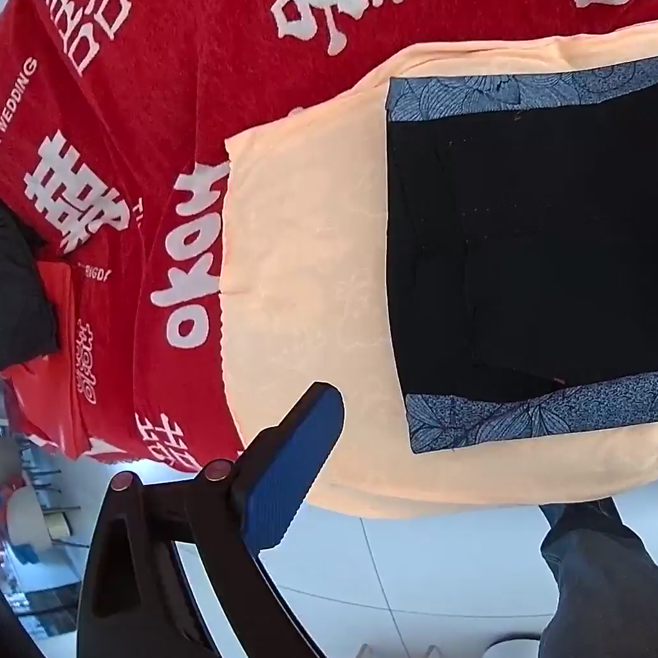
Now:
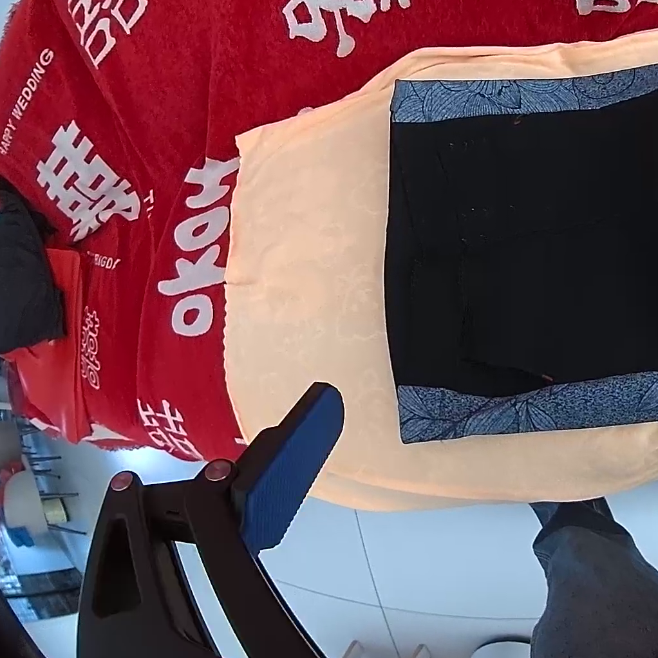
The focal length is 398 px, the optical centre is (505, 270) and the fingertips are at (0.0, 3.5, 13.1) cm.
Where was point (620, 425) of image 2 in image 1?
[633, 426]
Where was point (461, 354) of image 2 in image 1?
[471, 359]
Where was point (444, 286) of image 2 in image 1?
[448, 289]
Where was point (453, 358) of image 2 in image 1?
[462, 363]
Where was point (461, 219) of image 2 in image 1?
[463, 218]
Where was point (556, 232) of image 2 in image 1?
[561, 230]
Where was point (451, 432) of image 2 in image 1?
[462, 440]
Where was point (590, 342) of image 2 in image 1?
[601, 343]
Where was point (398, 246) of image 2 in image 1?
[399, 248]
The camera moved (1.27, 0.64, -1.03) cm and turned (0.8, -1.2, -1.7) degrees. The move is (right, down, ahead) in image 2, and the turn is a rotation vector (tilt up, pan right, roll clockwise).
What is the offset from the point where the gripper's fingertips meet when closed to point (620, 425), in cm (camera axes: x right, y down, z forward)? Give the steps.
Same point in image 1: (633, 426)
Lens distortion: too large to triangulate
Depth ≈ 33.9 cm
Right of the camera ≈ 10.8 cm
Down from the camera ≈ 14.4 cm
From the fingertips = (right, down, depth) − fingertips = (10.8, 14.4, 33.9) − (0.0, 3.5, 13.1) = (10.8, 10.9, 20.8) cm
Between the fingers? no
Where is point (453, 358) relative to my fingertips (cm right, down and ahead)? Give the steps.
Same point in image 1: (462, 363)
Lens distortion: small
With the camera's turn undone = (462, 363) rotated by (-0.8, 1.2, 1.7) degrees = (467, 367)
Shift in x = 467 − 453 = 14 px
Pixels from centre = 467 − 505 = -38 px
Depth = (focal length × move right − pixels from centre × move ahead) ÷ shift = (398 × 1.27 − (-38) × (-1.03)) ÷ 14 = (505.46 − 39.14) ÷ 14 = 466.32 ÷ 14 = 33.3 cm
Right of the camera = (x − centre x) × depth ÷ focal length = (453 − 505) × 33.3 ÷ 398 = -4.4 cm
Down from the camera = (y − centre y) × depth ÷ focal length = (358 − 270) × 33.3 ÷ 398 = 7.4 cm
From the fingertips = (right, down, depth) − fingertips = (-4.4, 7.4, 33.3) − (0.0, 3.5, 13.1) = (-4.4, 3.9, 20.2) cm
Between the fingers? no
